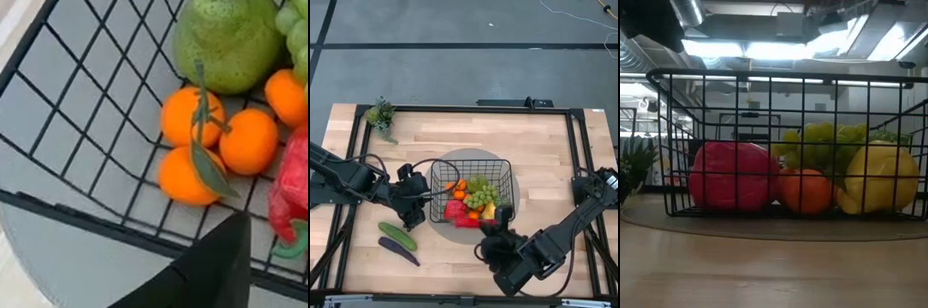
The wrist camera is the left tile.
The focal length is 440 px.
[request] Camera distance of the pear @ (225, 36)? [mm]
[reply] 282 millimetres
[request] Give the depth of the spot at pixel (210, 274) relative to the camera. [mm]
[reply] 72 millimetres
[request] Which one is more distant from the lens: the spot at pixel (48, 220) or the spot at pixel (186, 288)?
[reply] the spot at pixel (48, 220)
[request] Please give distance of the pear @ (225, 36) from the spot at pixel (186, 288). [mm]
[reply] 238 millimetres
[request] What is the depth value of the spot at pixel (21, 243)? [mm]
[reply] 329 millimetres
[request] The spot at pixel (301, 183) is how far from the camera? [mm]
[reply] 237 millimetres
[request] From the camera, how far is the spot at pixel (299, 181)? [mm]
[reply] 239 millimetres
